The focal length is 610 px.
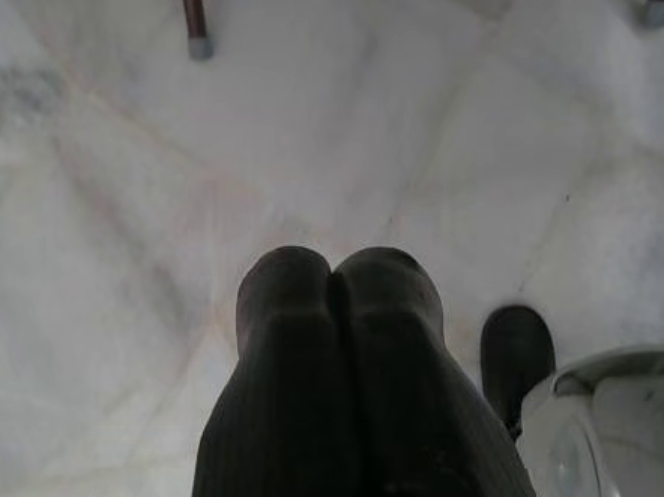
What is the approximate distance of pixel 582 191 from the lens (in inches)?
24.45

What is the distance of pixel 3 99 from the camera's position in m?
0.684

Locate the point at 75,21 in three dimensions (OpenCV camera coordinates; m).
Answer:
(-0.288, -0.255, 0.676)

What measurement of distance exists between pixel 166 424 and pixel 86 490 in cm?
12.1

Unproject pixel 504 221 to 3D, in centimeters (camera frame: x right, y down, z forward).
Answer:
(17.0, -2.7, 62.6)

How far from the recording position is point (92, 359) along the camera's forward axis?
667mm

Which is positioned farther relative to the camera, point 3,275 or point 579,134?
point 3,275

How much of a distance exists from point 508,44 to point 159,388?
19.98 inches

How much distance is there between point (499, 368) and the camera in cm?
59.1

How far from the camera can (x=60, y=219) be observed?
67.4 centimetres

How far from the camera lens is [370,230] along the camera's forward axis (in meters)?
0.638

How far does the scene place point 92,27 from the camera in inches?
26.53

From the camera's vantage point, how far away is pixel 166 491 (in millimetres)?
654

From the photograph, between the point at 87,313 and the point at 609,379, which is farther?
the point at 87,313

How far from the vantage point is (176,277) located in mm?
659

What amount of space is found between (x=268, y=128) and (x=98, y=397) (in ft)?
1.141

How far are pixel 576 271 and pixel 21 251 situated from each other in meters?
0.593

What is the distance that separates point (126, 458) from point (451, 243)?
41.6cm

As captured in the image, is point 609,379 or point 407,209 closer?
point 609,379

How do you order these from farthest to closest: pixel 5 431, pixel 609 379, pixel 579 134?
pixel 5 431, pixel 579 134, pixel 609 379

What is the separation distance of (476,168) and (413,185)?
6.4cm

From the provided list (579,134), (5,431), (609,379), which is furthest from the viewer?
(5,431)

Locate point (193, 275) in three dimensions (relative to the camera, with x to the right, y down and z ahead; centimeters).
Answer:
(-14.9, 2.9, 65.7)
